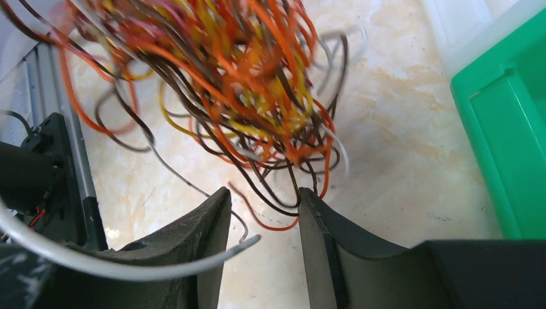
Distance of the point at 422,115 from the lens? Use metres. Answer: about 0.175 m
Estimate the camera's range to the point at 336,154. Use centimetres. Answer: about 19.1 cm
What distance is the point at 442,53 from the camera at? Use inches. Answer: about 6.0 in
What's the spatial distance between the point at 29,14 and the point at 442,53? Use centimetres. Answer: about 59.3 cm
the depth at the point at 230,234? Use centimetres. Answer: about 20.4 cm
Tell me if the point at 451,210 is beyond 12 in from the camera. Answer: nope
